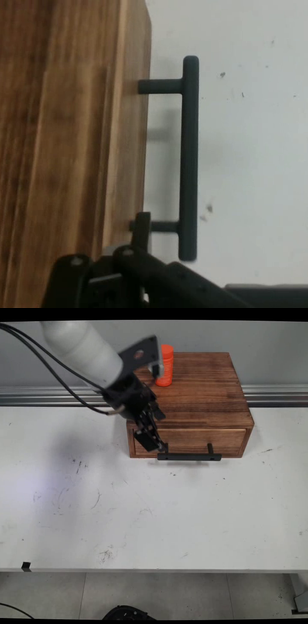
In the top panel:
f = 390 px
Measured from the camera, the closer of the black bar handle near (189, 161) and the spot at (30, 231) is the spot at (30, 231).
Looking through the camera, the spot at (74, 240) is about 249 mm away.
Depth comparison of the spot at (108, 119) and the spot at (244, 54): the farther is the spot at (244, 54).
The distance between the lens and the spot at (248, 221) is 377 mm.
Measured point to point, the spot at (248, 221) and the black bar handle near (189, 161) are 103 mm apart.
